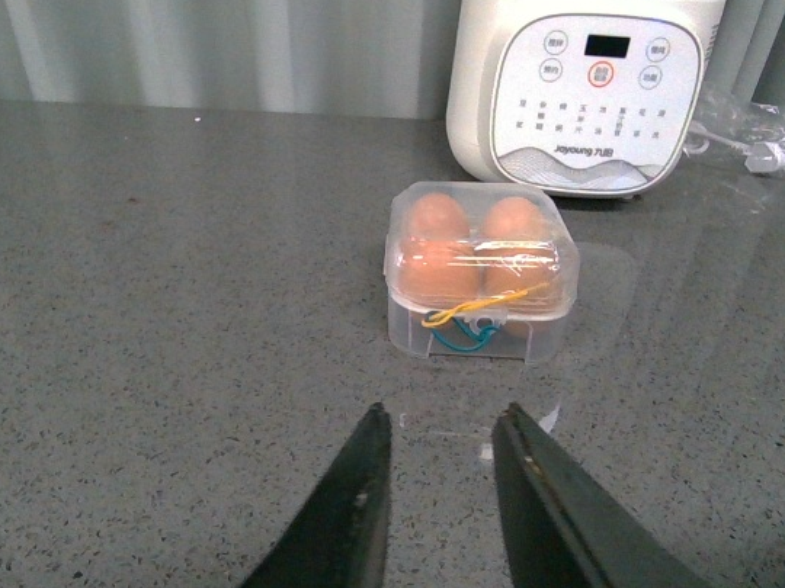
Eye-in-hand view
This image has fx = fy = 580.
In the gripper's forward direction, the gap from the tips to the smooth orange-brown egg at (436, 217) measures 23.2 centimetres.
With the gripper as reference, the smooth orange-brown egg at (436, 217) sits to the right.
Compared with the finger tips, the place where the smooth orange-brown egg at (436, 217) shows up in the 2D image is higher.
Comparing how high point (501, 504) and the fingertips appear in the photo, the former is lower.
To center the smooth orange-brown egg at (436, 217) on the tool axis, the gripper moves 2.0 centimetres to the right and 5.3 centimetres down.
